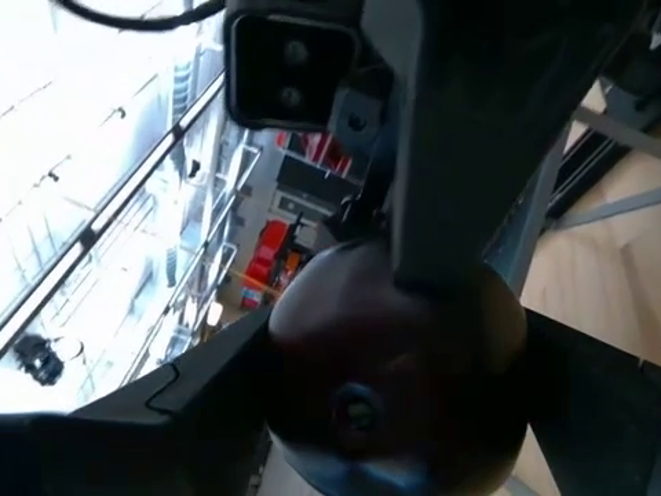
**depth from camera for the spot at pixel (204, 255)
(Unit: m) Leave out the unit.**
5.08

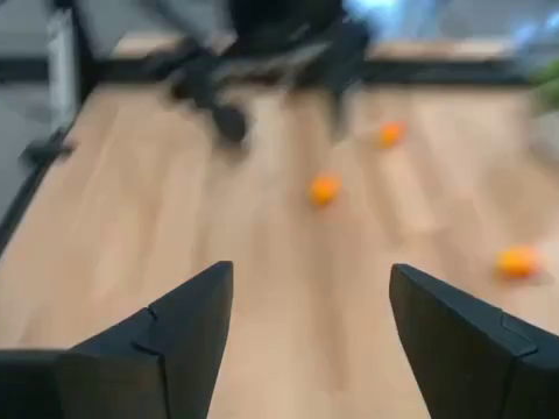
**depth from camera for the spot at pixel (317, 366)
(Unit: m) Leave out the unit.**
0.32

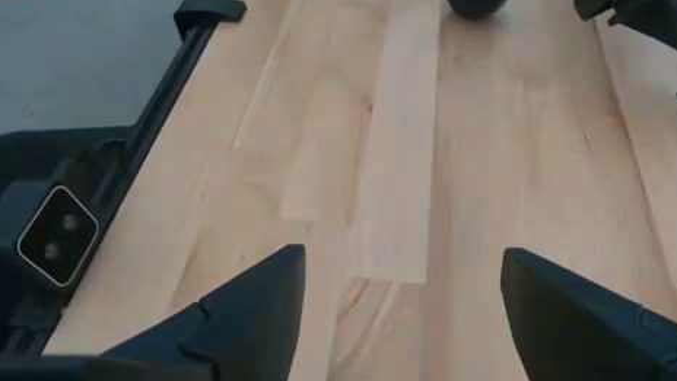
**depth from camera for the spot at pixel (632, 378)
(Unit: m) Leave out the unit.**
0.06

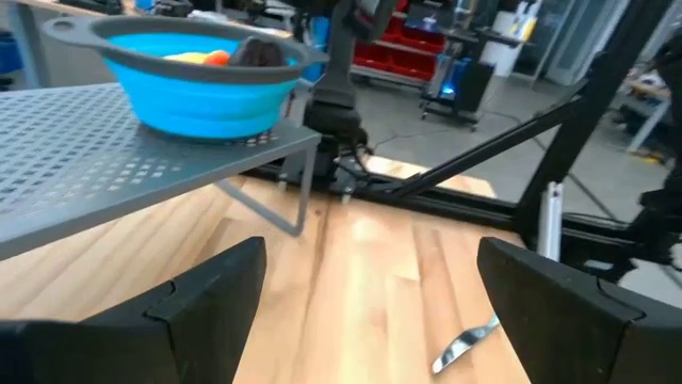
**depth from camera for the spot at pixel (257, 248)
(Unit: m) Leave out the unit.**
0.10

